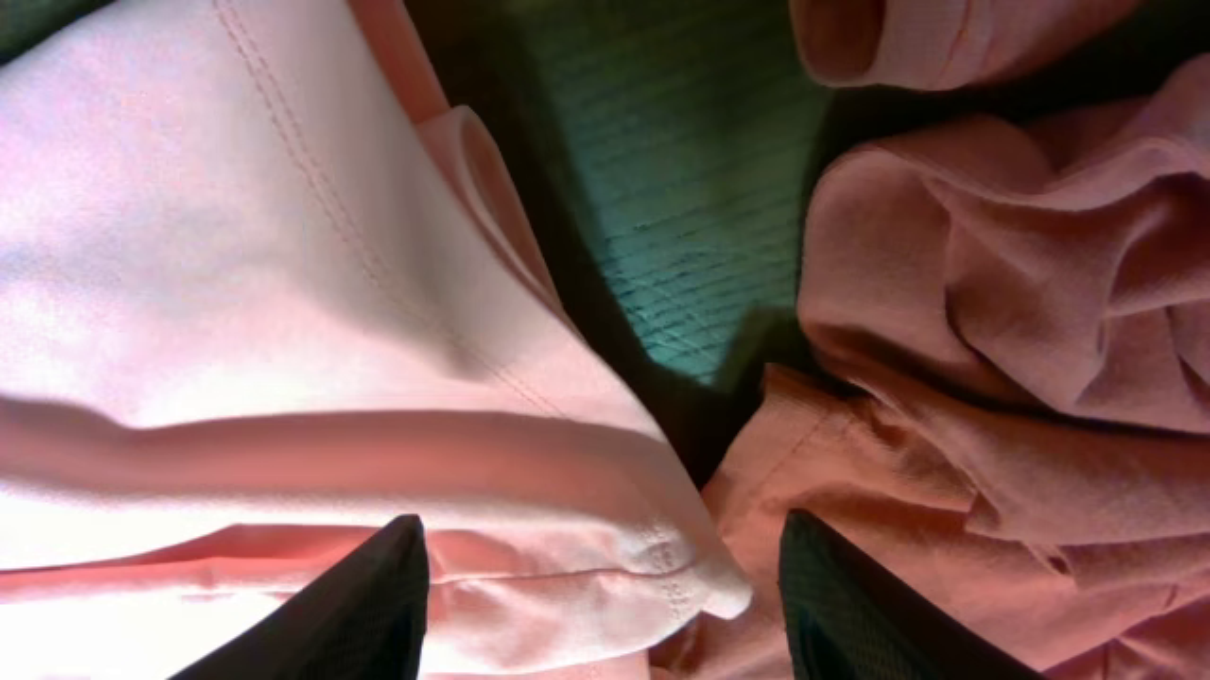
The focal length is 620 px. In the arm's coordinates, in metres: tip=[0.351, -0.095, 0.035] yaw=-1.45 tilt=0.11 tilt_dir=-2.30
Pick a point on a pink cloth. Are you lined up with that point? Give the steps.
Pink cloth: pixel (299, 367)
Going straight down, the gripper lands at: (589, 455)
Error right in the image ≈ -0.051 m
Error up in the image ≈ 0.019 m
Image right, in the arm's axes = (cos(yaw), sin(yaw)) = (cos(-1.45), sin(-1.45)) = (0.121, -0.993)
Image up, in the arm's axes = (-sin(yaw), cos(yaw)) = (0.993, 0.121)
Move = error right × image right + error up × image up = -0.051 × (0.121, -0.993) + 0.019 × (0.993, 0.121) = (0.013, 0.053) m
New position = tip + move = (0.351, -0.095) + (0.013, 0.053) = (0.364, -0.042) m
Length of the move = √(0.013² + 0.053²) = 0.055 m
Lined up (within 0.02 m)? 0.055 ≥ 0.02, so no
